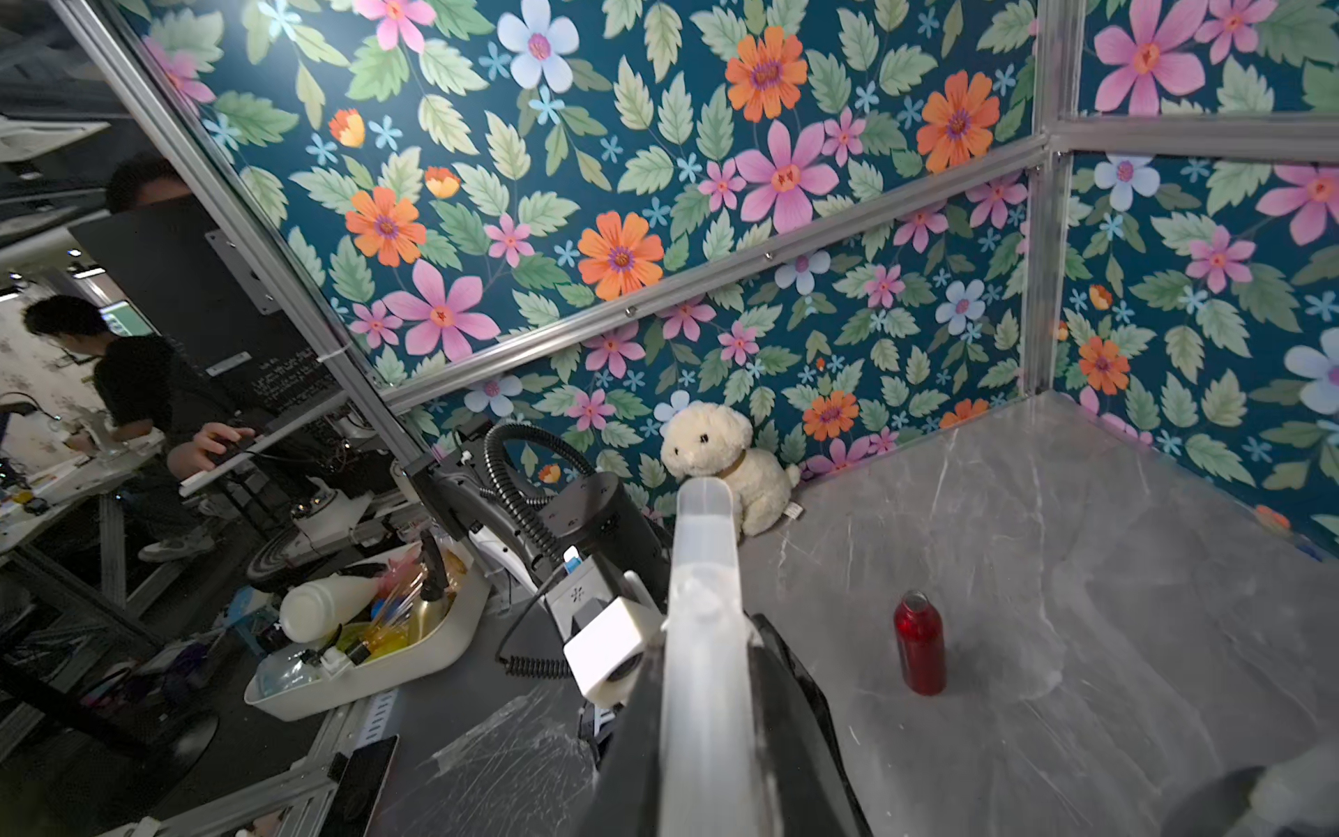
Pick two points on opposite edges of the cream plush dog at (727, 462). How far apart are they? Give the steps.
Real span: about 22.7 cm
Edge pixels: (674, 416), (783, 510)
Apparent span = sqrt((783 - 674)^2 + (510 - 416)^2) = 144 px
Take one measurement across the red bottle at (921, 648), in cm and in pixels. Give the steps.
Real span: about 12.0 cm
Edge pixels: (912, 590), (929, 695)
Apparent span = sqrt((929 - 912)^2 + (695 - 590)^2) = 106 px
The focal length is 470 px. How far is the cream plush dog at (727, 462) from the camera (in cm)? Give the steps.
Depth = focal length * real span / apparent span = 470 * 22.7 / 144 = 74.1 cm
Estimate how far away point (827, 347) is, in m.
0.773
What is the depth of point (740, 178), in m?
0.630
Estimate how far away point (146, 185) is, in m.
0.597
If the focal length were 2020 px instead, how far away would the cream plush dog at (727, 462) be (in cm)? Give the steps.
Depth = focal length * real span / apparent span = 2020 * 22.7 / 144 = 318.4 cm
